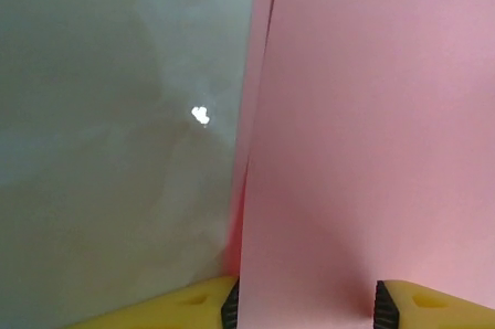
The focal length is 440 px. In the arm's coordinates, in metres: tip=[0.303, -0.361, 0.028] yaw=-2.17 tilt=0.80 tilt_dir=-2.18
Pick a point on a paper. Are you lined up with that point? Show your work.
Paper: pixel (435, 149)
Spot straight below the gripper: (285, 280)
Offset right in the picture: about 0.044 m
Offset up in the picture: about 0.021 m
Picture right, in the arm's axes = (cos(yaw), sin(yaw)) = (cos(-2.17), sin(-2.17)) = (-0.564, -0.826)
Picture up, in the arm's axes = (-sin(yaw), cos(yaw)) = (0.826, -0.564)
Move = offset right * picture right + offset up * picture up = 0.044 * (-0.564, -0.826) + 0.021 * (0.826, -0.564) = (-0.007, -0.048) m
Target = tip + move = (0.303, -0.361) + (-0.007, -0.048) = (0.296, -0.409) m
Length of the move = sqrt((-0.007)^2 + (-0.048)^2) = 0.049 m
Lined up (within 0.02 m)? 0.049 >= 0.02, so no
